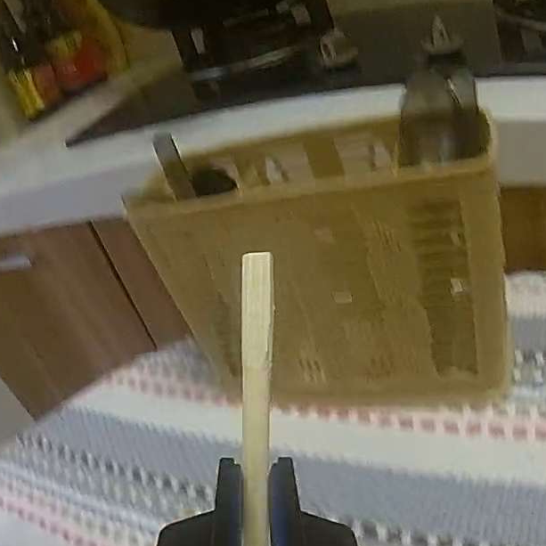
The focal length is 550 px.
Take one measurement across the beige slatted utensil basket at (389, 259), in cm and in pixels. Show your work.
Physical size ≈ 15.4 cm
Edges: (307, 130), (328, 400)
Size in the image = √((328 − 307)² + (400 − 130)²) = 271 px
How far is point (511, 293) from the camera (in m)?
0.346
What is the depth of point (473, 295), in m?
0.244
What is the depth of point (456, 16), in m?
0.549
